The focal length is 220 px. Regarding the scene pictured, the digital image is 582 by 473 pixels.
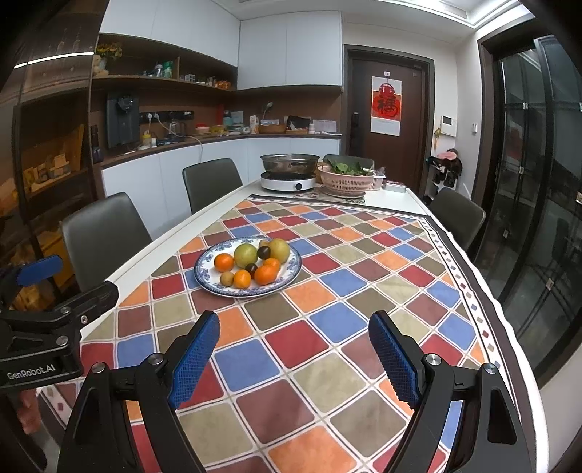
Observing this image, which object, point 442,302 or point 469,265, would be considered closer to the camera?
point 442,302

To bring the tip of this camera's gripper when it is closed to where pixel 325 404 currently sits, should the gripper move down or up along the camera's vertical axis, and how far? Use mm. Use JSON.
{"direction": "down", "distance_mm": 139}

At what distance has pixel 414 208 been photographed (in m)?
0.84

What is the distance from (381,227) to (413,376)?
2.060 ft

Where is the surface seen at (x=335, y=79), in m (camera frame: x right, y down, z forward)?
(0.364, -1.515, 1.534)

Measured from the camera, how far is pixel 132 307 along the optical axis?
32.5 cm

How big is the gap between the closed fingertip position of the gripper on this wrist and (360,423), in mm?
180

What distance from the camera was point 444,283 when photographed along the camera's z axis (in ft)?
1.32

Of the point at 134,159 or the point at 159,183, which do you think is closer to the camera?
the point at 134,159

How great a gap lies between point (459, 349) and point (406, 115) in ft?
8.18

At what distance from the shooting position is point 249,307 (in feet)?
1.16

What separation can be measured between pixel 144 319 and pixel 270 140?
201.9cm

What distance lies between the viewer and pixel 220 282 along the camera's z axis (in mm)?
385

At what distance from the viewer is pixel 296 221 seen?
662 mm

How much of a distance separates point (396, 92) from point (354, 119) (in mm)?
592

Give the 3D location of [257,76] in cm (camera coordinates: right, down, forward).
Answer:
(-35.7, -166.6, 165.3)

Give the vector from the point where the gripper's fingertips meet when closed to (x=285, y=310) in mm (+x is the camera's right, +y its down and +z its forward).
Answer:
(-16, 58, 221)

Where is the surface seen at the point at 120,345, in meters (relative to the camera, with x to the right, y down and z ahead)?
(-0.273, 0.149, 0.249)

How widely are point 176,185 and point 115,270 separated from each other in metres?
0.70

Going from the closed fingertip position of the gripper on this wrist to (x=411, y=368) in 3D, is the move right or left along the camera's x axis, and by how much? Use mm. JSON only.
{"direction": "right", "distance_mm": 44}

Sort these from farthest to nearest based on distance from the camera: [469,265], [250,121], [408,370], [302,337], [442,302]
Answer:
[250,121] → [469,265] → [442,302] → [302,337] → [408,370]

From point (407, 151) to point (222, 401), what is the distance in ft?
8.62

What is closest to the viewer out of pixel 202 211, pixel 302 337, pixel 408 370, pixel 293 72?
pixel 408 370

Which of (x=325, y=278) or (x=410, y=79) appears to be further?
(x=410, y=79)

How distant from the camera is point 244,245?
435 mm

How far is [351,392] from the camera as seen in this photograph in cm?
22.4

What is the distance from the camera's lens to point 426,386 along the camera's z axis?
6.1 cm
